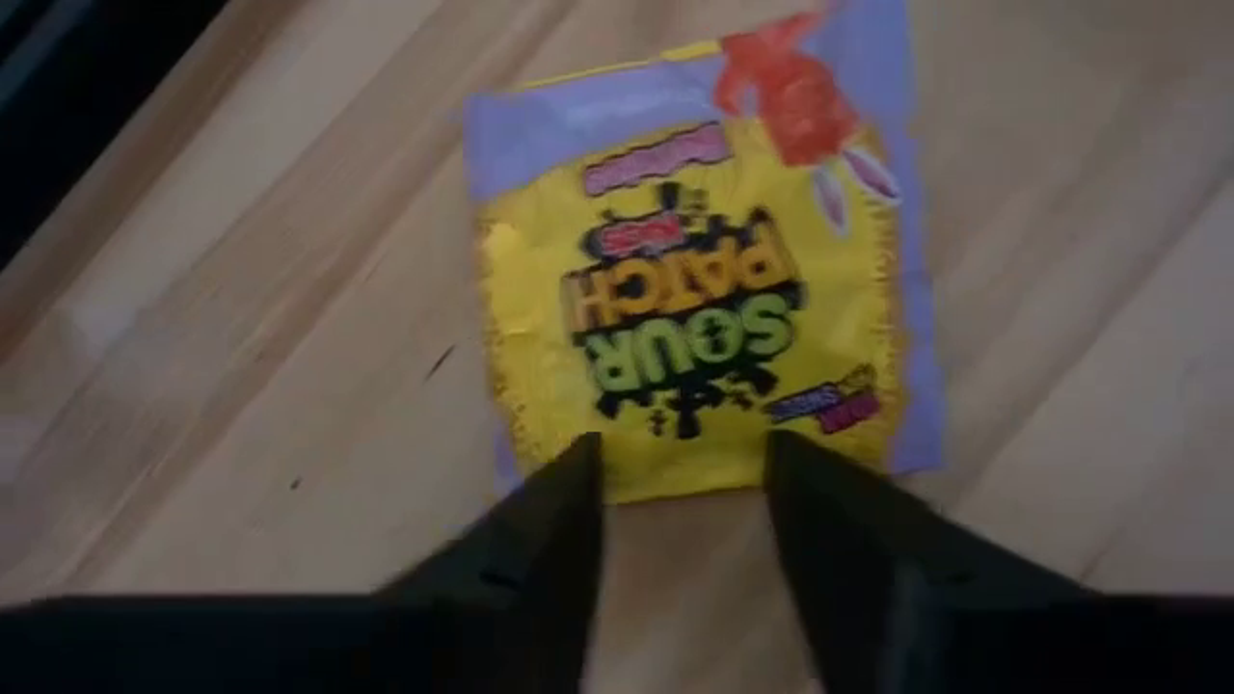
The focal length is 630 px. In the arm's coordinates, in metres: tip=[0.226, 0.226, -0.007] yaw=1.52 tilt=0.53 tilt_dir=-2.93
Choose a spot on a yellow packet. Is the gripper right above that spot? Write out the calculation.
Yellow packet: at (673, 463)
Where the gripper would land: (679, 462)
Error right in the picture ~ 0.000 m
Error up in the picture ~ 0.000 m
Picture right, in the arm's axes = (cos(yaw), sin(yaw)) = (cos(1.52), sin(1.52)) = (0.051, 0.999)
Picture up, in the arm's axes = (-sin(yaw), cos(yaw)) = (-0.999, 0.051)
Move = error right * picture right + error up * picture up = 0.000 * (0.051, 0.999) + 0.000 * (-0.999, 0.051) = (0.000, 0.000) m
New position = tip + move = (0.226, 0.226) + (0.000, 0.000) = (0.226, 0.226) m
Length of the move = sqrt(0.000**2 + 0.000**2) = 0.000 m
Lined up (within 0.02 m)? 0.000 < 0.02, so yes
